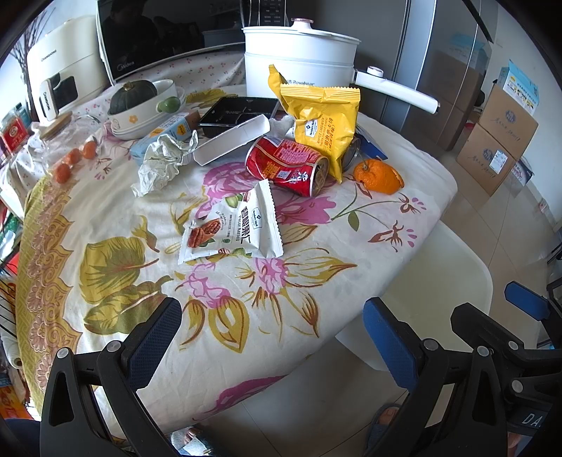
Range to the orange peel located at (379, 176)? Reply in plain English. It's 23.8 cm away.
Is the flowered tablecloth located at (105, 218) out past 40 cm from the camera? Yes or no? No.
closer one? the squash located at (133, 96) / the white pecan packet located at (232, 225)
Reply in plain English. Looks like the white pecan packet.
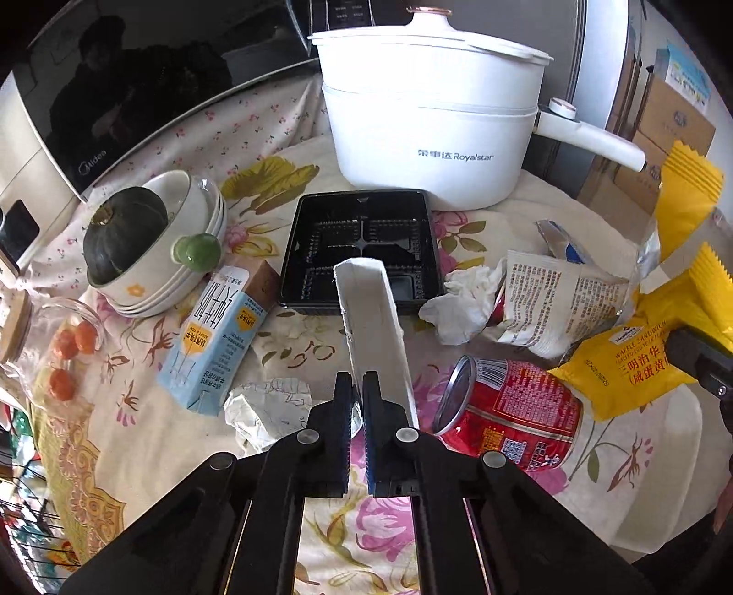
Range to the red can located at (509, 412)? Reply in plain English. It's 13.7 cm away.
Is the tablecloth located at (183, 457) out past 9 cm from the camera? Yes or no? Yes.
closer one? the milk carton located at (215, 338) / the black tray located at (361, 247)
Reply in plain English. Looks like the milk carton.
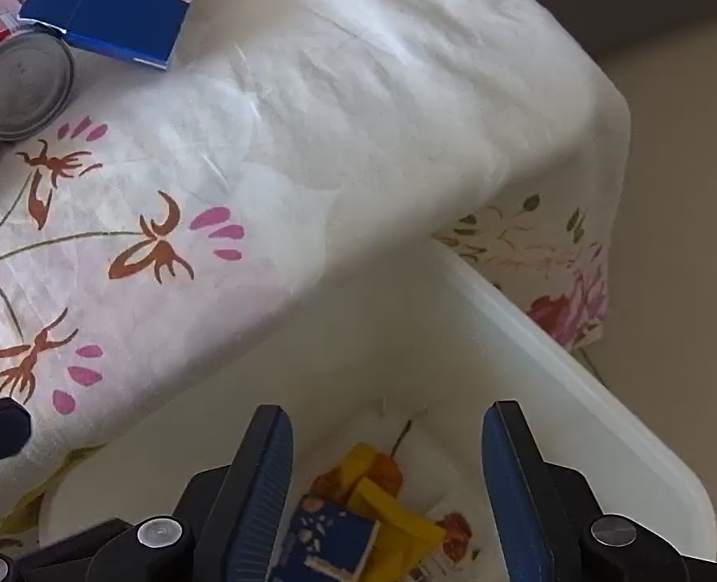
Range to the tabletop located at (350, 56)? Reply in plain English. It's 24.4 cm away.
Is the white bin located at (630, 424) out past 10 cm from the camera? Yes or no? Yes.
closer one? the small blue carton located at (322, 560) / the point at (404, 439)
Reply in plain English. Looks like the small blue carton located at (322, 560).
